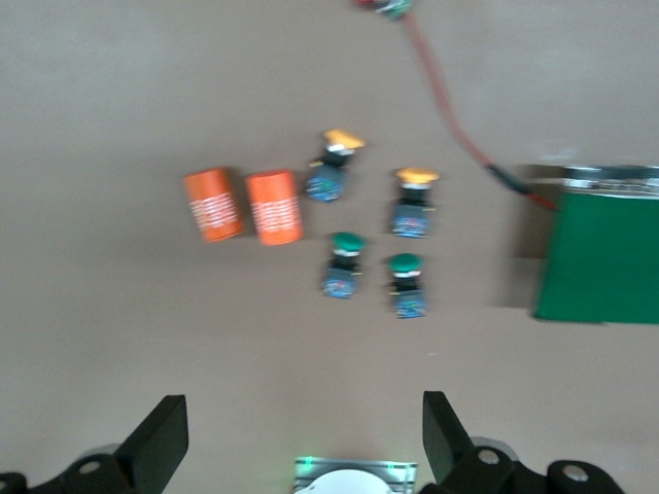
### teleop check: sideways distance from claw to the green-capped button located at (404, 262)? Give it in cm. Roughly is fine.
Something like 10 cm to the right.

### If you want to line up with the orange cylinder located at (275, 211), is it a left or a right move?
Left, no doubt.

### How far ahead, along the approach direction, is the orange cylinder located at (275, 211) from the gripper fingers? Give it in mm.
296 mm in the pointing direction.

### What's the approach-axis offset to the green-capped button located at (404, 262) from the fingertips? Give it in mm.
The green-capped button located at (404, 262): 327 mm.

